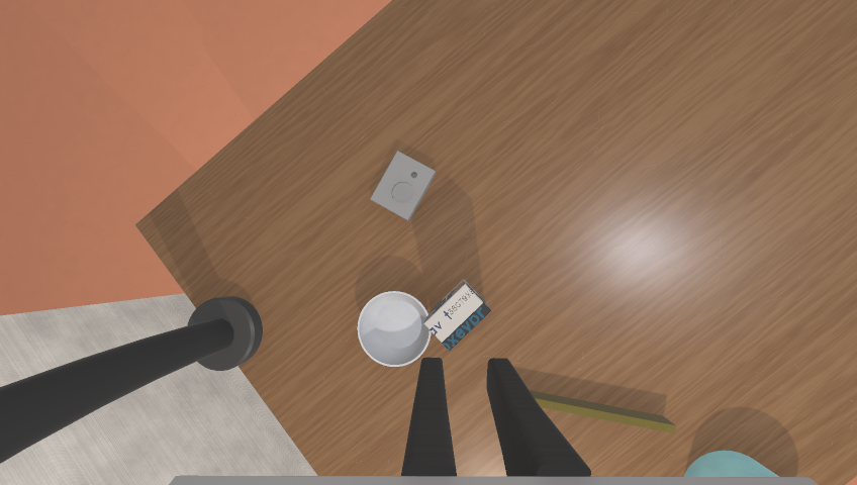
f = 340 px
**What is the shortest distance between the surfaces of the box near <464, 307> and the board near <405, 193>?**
98 mm

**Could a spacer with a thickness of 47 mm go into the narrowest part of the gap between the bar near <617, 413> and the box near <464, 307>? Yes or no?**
Yes

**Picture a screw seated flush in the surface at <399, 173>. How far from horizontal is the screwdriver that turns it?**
90°

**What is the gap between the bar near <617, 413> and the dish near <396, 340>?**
92 mm

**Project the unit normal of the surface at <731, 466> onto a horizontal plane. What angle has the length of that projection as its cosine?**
0°

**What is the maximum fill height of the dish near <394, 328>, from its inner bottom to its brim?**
27 mm

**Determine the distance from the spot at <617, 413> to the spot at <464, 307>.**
218 mm

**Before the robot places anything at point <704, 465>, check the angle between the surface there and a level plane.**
90°

